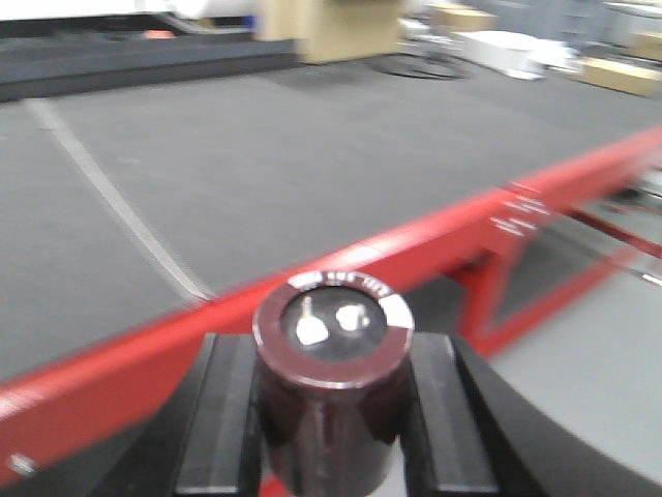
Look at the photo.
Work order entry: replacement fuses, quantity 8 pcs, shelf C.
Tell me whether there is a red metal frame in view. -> Yes, there is.
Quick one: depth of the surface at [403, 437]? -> 98 millimeters.
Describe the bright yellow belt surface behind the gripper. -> That surface is dark grey, not yellow.
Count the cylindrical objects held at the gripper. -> There is one cylindrical object at the gripper.
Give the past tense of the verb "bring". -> The past tense of "bring" is "brought".
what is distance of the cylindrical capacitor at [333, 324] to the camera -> 100 millimeters.
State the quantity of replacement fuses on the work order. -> 8 pcs
